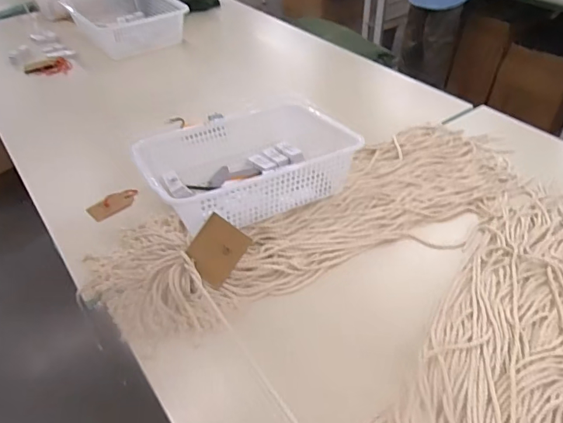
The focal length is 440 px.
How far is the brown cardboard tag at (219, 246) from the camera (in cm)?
78.1
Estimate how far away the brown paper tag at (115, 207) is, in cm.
99.1
